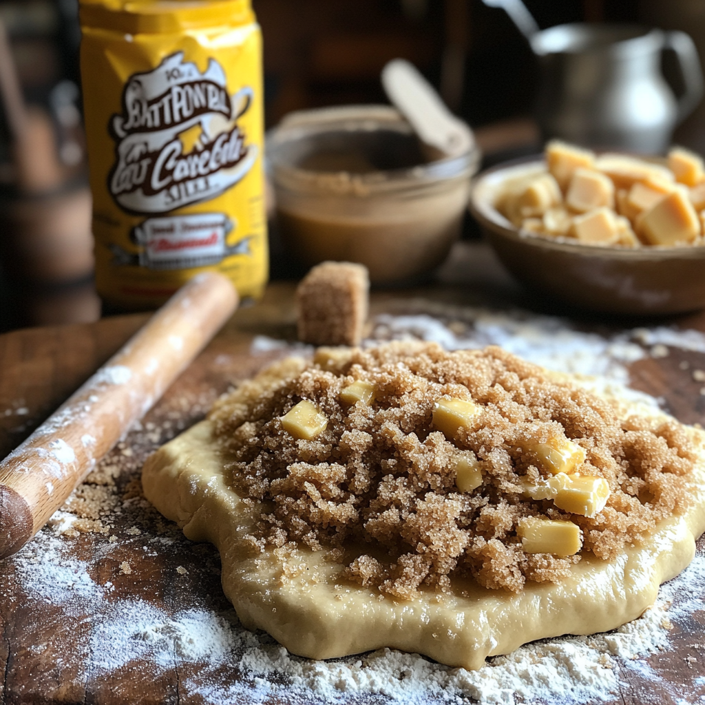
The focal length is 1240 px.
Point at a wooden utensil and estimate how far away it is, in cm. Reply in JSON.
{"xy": [426, 110], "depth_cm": 71.0}
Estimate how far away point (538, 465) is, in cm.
45.8
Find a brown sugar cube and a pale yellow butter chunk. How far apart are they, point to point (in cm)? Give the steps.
Brown sugar cube: at (332, 303), depth ~ 60.6 cm
Pale yellow butter chunk: at (629, 170), depth ~ 63.7 cm
Difference in the image plane ~ 16.8 cm
Depth difference = 63.7 - 60.6 = 3.1 cm
Total distance = sqrt(difference in the image plane**2 + depth difference**2) = sqrt(16.8**2 + 3.1**2) = 17.1 cm
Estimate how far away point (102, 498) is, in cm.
50.5
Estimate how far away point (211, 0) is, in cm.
57.3
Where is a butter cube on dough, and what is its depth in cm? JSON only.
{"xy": [550, 536], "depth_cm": 44.6}
